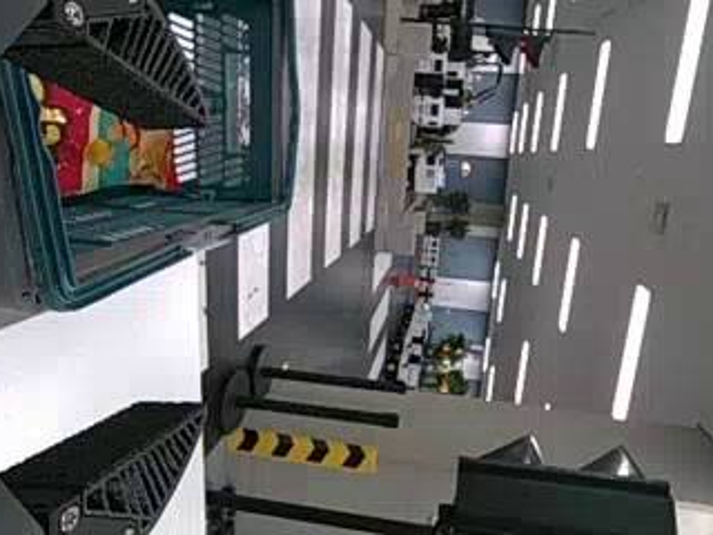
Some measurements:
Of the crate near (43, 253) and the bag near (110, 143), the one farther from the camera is the bag.
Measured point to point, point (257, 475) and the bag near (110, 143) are eight feet apart.
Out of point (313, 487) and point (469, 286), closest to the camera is point (313, 487).
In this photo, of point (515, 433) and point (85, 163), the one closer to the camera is point (85, 163).
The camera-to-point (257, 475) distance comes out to eight feet.
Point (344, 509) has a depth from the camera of eight feet.
